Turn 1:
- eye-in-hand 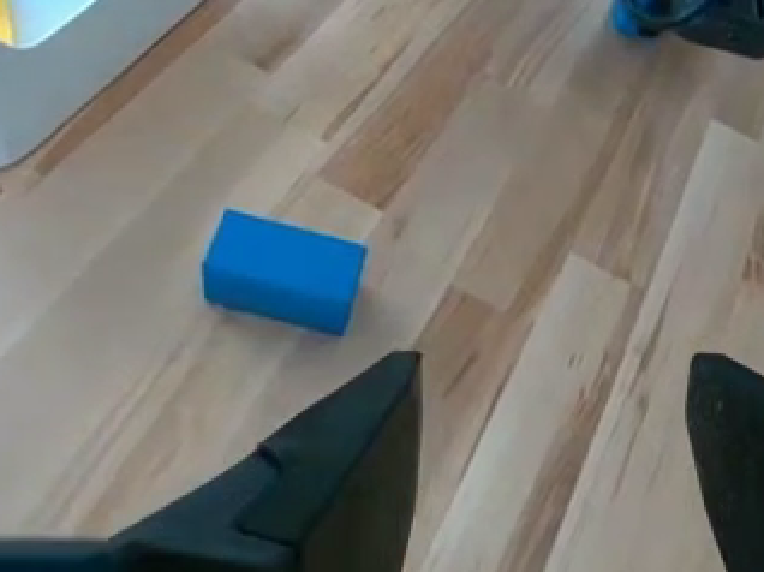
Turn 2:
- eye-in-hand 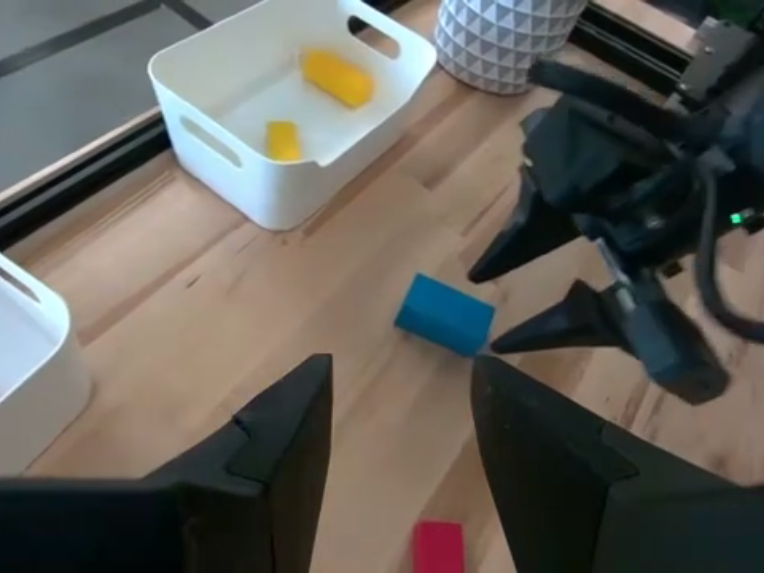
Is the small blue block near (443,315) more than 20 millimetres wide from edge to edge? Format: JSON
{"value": true}
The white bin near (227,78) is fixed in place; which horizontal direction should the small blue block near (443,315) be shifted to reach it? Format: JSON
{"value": "left"}
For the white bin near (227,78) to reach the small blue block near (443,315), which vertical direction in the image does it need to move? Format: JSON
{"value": "down"}
